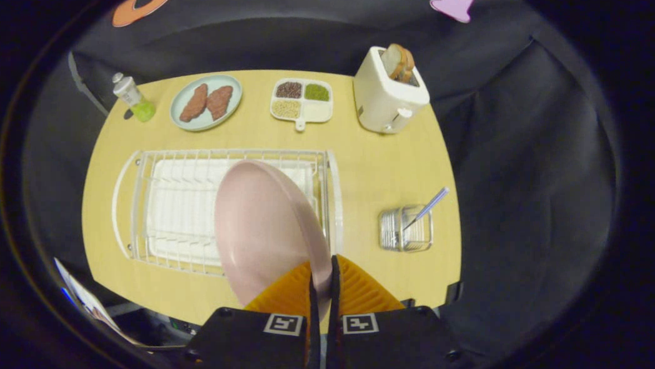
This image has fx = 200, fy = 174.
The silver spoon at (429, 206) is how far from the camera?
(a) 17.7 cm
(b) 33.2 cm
b
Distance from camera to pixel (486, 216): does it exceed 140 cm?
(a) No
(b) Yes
a
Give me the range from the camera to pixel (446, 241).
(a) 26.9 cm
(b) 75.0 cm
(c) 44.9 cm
c
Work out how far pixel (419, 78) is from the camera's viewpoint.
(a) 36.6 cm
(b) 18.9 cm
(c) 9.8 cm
a
